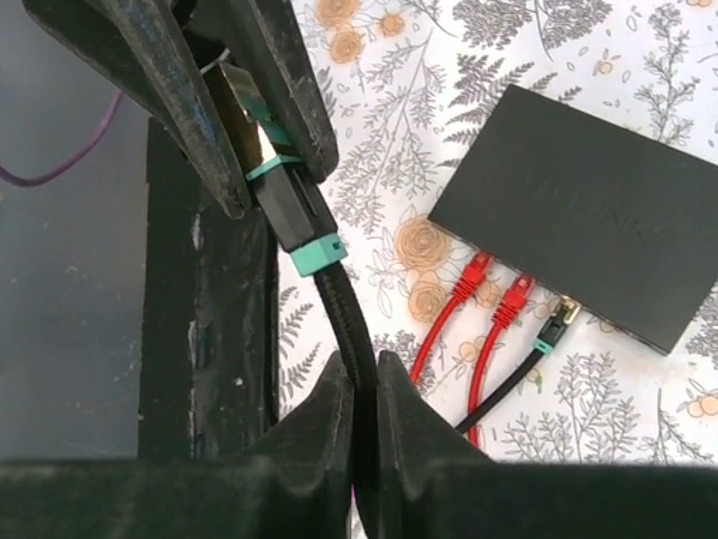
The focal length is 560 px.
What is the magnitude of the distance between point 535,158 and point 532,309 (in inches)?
3.58

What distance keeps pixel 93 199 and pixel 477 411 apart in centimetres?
40.5

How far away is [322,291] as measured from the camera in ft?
0.35

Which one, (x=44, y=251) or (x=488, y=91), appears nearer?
(x=488, y=91)

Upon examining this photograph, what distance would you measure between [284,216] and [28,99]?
0.62 m

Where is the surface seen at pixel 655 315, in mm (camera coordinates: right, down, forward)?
(156, 24, 285)

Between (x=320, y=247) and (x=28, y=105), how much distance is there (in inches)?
24.67

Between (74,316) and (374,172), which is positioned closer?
(374,172)

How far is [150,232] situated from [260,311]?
13.9 cm

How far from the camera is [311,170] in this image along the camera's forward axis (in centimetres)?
10.6

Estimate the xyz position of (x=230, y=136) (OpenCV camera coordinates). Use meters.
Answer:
(-0.023, -0.024, 0.103)

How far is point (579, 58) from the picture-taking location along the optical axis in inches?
14.09

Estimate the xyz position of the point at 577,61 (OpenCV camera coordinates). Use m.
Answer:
(0.141, -0.134, 0.358)

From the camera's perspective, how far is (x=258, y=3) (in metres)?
0.10

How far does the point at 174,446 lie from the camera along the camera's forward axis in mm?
425

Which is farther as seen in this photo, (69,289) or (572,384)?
(69,289)

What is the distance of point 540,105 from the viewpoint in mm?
336

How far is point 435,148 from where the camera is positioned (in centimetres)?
38.7

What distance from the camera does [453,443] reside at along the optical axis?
0.08m

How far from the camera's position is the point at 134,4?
8.9 cm

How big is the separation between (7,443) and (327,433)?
0.54 meters

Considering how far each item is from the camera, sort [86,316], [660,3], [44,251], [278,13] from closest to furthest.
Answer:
1. [278,13]
2. [660,3]
3. [86,316]
4. [44,251]

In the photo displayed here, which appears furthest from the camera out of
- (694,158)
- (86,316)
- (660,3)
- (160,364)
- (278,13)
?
(86,316)
